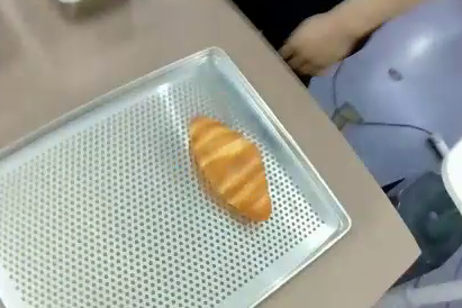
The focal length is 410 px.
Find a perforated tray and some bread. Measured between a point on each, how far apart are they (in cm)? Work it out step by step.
Perforated tray: at (91, 216), depth ~ 43.6 cm
Bread: at (228, 160), depth ~ 44.3 cm
Gap across the image ~ 16.4 cm
Depth gap = 44.3 - 43.6 = 0.7 cm
Distance = sqrt(gap across the image**2 + depth gap**2) = sqrt(16.4**2 + 0.7**2) = 16.4 cm
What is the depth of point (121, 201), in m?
0.45
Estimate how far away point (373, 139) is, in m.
1.71
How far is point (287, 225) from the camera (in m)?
0.49
